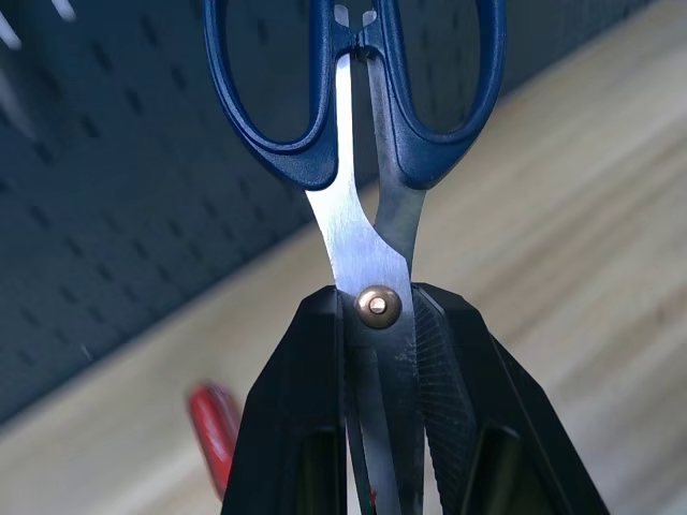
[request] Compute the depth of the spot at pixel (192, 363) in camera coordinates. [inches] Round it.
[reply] About 10 inches
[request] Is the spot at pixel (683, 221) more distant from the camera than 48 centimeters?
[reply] No
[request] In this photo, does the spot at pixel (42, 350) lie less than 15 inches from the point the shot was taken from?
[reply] Yes
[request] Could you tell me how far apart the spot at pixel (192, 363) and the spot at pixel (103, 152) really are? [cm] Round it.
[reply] About 13 centimeters
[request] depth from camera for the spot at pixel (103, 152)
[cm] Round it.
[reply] About 21 centimeters
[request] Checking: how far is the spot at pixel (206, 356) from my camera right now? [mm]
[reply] About 267 millimeters
